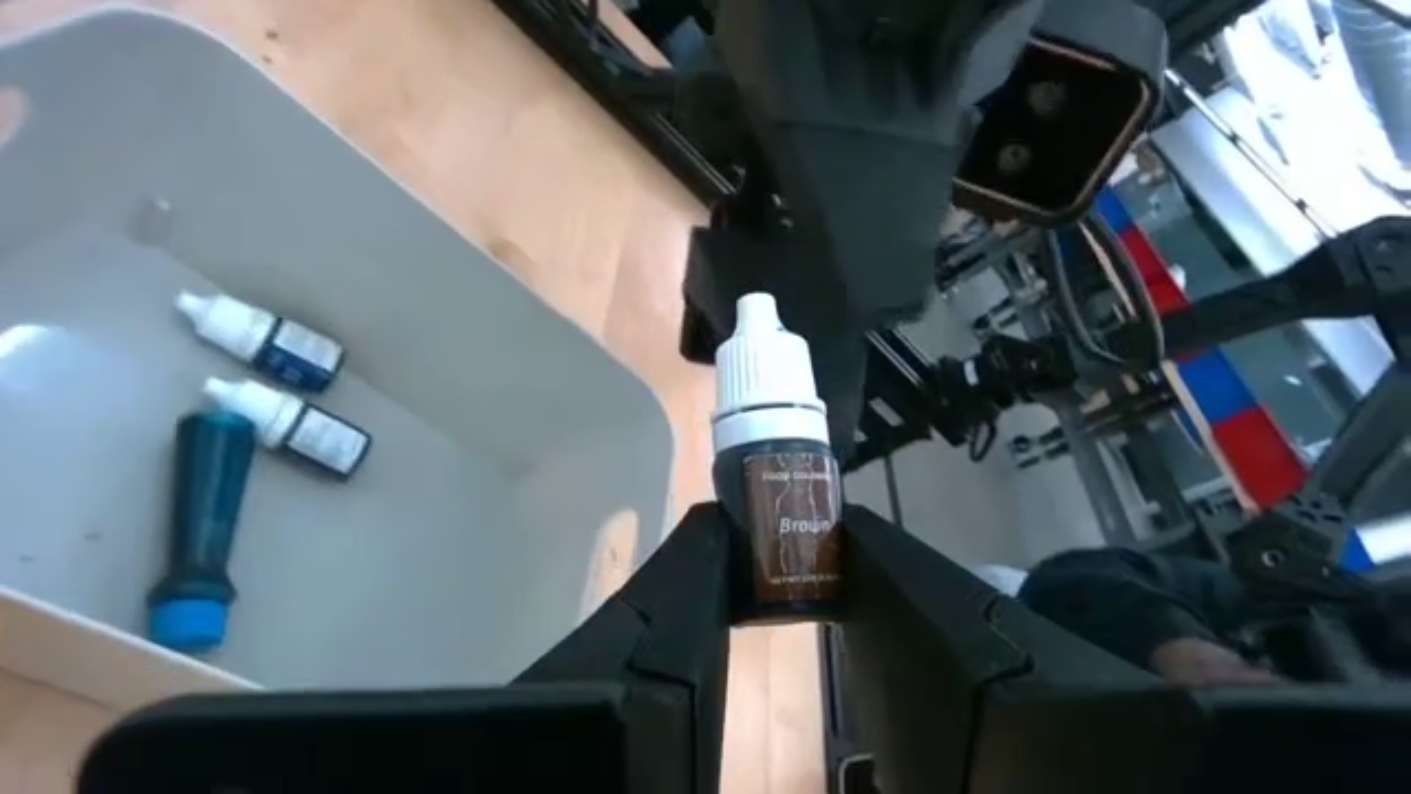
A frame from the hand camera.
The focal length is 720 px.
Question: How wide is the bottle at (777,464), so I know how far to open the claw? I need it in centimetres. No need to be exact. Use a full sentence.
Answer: The bottle at (777,464) is roughly 2 centimeters across.

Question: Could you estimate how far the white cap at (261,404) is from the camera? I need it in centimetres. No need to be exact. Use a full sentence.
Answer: The depth of the white cap at (261,404) is 22 centimeters.

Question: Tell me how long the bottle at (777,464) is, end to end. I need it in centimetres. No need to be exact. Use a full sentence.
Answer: The physical length of the bottle at (777,464) comes to roughly 5 centimeters.

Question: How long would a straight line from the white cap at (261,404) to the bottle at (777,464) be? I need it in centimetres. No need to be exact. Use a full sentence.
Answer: Between the white cap at (261,404) and the bottle at (777,464), the distance is 19 centimeters.

